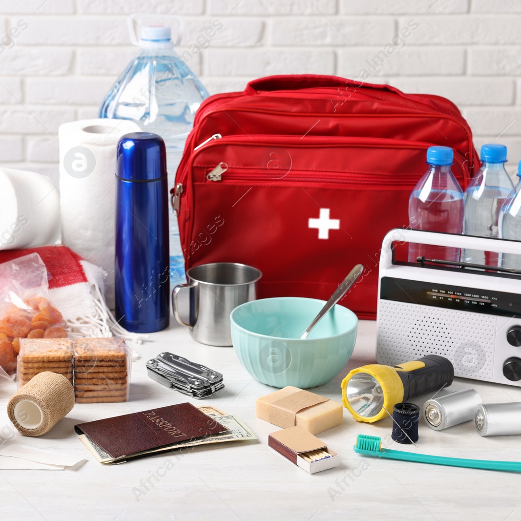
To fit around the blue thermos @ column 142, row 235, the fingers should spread 0.06 m.
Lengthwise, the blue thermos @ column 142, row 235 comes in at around 0.23 m.
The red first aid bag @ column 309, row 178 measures 0.36 m across.
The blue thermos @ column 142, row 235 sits 1.33 m from the camera.
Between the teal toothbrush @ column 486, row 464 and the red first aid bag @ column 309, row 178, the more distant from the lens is the red first aid bag.
